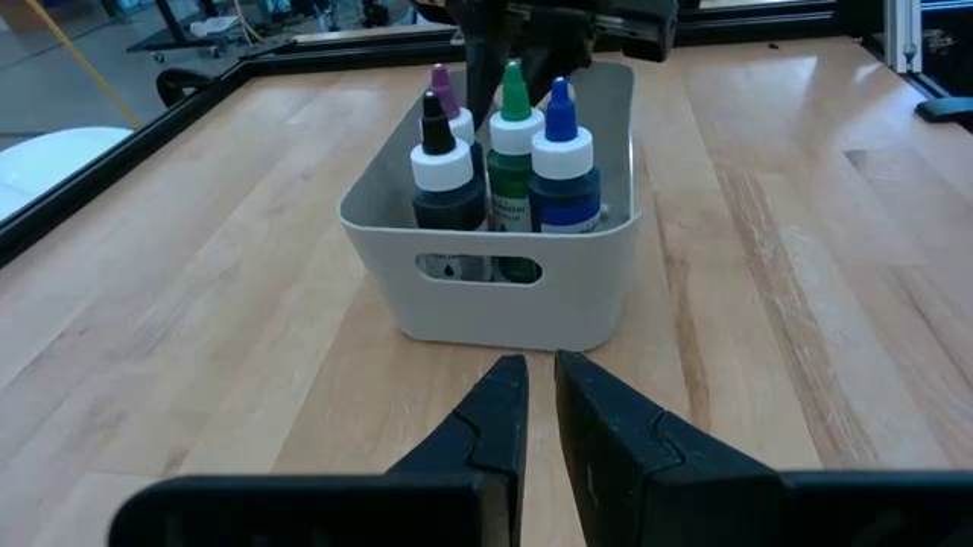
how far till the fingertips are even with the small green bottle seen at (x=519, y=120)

5.6 inches.

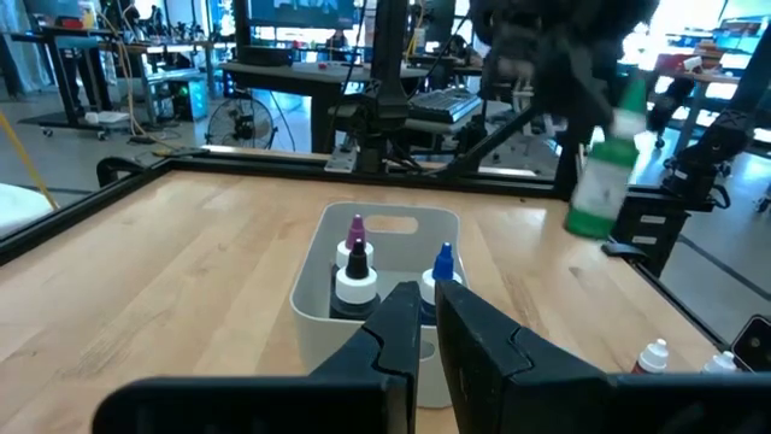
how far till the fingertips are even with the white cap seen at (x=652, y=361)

5.7 inches.

